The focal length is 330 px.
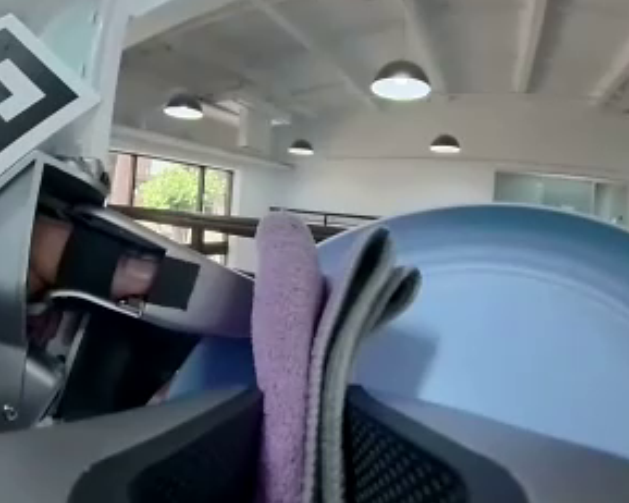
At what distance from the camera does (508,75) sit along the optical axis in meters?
4.876

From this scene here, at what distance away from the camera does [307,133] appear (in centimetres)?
729.3

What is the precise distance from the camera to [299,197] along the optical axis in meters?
7.573

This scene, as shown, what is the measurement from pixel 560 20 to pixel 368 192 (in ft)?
15.161

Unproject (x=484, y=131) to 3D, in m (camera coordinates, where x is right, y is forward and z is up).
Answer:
(3.339, 5.803, 2.307)

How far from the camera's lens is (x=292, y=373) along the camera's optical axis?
3.91 inches

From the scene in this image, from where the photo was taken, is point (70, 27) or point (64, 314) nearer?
point (64, 314)

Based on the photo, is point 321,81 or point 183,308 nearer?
point 183,308

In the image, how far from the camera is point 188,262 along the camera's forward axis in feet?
0.413

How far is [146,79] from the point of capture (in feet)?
15.624

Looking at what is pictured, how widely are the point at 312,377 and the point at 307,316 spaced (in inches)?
0.77

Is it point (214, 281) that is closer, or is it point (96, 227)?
point (96, 227)

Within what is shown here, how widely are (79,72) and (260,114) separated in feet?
12.164

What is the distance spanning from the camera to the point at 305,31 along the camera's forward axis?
4101 millimetres

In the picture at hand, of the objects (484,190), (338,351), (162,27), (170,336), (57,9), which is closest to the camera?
(338,351)

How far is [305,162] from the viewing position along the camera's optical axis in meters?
7.420

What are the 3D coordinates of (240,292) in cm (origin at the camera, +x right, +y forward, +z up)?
(-3.2, 14.3, -1.8)

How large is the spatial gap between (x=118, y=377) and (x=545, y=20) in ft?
17.561

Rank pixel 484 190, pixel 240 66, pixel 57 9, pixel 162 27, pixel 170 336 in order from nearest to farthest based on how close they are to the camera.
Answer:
1. pixel 170 336
2. pixel 57 9
3. pixel 162 27
4. pixel 240 66
5. pixel 484 190

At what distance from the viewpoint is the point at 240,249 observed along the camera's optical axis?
778.2 centimetres

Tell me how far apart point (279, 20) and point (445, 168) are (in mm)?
4207

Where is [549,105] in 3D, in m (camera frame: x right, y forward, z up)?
(4.526, 5.194, 2.724)

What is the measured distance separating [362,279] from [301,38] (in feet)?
16.300
